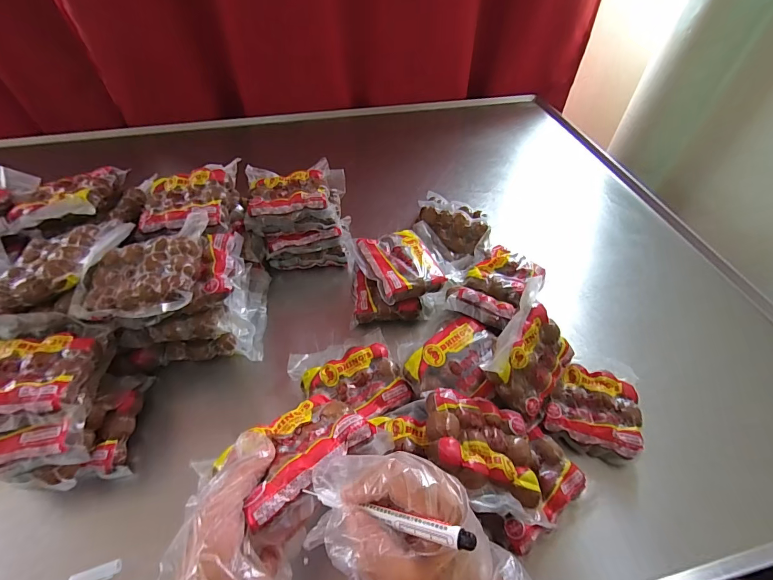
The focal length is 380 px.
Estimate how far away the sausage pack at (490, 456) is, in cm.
39.2
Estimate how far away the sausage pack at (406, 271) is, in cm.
58.9
